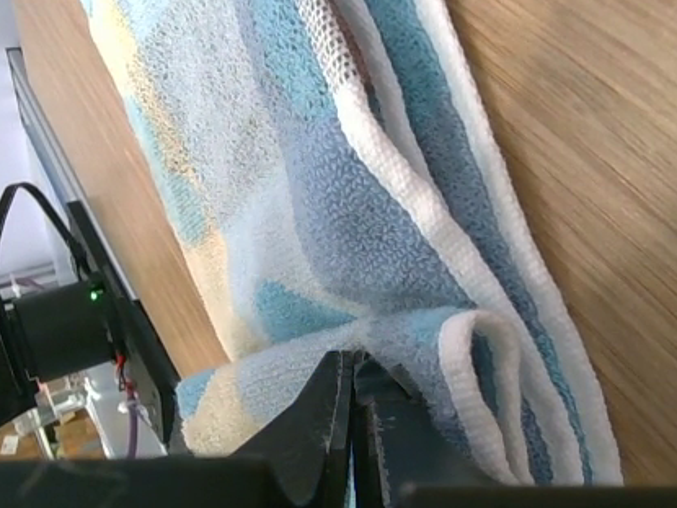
the spot at pixel (x=535, y=338) range from camera (centimeters) ... 10.8
true distance the spot at pixel (x=464, y=239) to the spot at pixel (x=64, y=169) (centimeters) ... 49.3
closer one (the spot at pixel (x=64, y=169), the spot at pixel (x=464, y=239)) ... spot at pixel (x=464, y=239)
